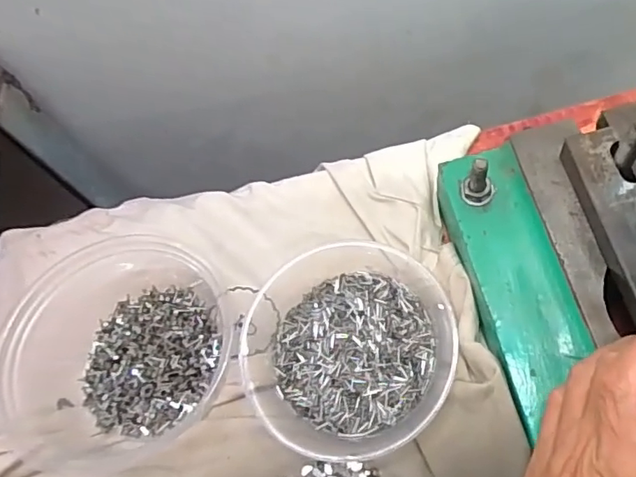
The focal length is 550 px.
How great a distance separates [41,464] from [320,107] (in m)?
0.406

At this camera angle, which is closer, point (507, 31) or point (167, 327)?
point (167, 327)

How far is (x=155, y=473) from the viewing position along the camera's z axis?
1.178 feet

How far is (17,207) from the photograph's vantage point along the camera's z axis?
548mm

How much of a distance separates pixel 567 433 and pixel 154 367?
0.832 feet

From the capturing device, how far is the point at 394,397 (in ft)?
1.043

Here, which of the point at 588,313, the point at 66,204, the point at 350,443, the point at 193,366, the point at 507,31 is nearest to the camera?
the point at 588,313

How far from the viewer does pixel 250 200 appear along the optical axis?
1.402 ft

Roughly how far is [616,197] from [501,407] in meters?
0.133

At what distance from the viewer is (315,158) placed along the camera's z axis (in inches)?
25.88

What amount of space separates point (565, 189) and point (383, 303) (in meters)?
0.130

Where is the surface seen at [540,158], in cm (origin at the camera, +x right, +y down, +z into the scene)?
(13.8, -4.9, 32.4)

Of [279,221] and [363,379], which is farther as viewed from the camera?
[279,221]

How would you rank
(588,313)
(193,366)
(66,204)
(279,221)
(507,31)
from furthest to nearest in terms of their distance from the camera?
(66,204), (507,31), (279,221), (193,366), (588,313)

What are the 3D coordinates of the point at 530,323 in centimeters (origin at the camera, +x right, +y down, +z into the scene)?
(12.1, 4.8, 29.8)

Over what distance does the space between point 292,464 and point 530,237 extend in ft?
0.644

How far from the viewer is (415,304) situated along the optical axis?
1.094ft

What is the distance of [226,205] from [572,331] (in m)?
0.261

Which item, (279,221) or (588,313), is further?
(279,221)

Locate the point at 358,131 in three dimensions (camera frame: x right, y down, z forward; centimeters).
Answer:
(4.9, -12.2, 63.4)

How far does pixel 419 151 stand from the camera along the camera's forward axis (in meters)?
0.414

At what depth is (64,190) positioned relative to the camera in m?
0.613

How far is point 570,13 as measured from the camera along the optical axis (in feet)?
1.583
